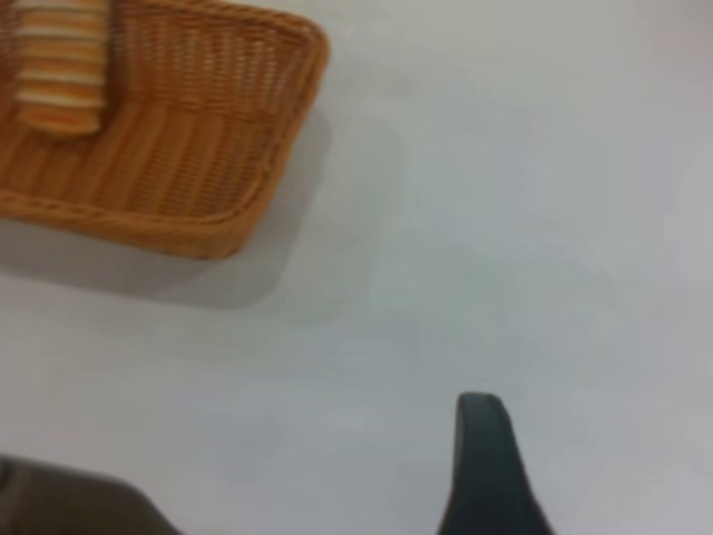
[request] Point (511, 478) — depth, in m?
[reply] Approx. 0.09 m
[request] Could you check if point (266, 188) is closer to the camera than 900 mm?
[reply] Yes
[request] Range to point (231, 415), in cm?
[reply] Approx. 42 cm
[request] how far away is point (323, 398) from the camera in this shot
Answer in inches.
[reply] Approx. 17 in
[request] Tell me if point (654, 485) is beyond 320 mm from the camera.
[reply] Yes
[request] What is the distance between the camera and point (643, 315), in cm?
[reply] Approx. 48 cm
